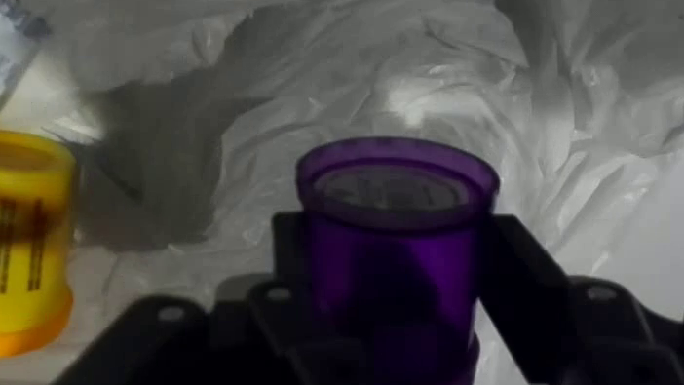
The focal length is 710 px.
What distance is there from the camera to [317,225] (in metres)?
0.16

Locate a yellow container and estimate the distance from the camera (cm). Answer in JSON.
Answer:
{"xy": [3, 249], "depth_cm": 19.8}

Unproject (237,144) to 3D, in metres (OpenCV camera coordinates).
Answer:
(-0.036, -0.016, 0.241)

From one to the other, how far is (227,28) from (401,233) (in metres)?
0.10

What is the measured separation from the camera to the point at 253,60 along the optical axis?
23.2 centimetres

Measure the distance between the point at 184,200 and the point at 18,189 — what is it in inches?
2.40

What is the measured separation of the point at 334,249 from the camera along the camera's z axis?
0.511 feet

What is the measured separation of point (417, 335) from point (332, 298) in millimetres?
20

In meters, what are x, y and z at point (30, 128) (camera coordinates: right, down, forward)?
(-0.099, -0.020, 0.218)

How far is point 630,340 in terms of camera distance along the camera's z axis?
0.11m

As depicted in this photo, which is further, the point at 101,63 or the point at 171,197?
the point at 171,197

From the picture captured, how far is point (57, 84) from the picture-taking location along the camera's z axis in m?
0.20

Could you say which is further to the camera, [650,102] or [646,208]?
[646,208]

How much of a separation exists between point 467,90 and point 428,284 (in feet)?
0.40

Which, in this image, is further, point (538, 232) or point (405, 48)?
point (538, 232)

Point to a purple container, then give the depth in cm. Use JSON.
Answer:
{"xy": [398, 283], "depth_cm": 15.6}

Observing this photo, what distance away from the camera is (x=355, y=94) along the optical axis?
0.808ft

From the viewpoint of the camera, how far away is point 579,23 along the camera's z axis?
0.25m

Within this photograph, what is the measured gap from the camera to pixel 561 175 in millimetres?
290
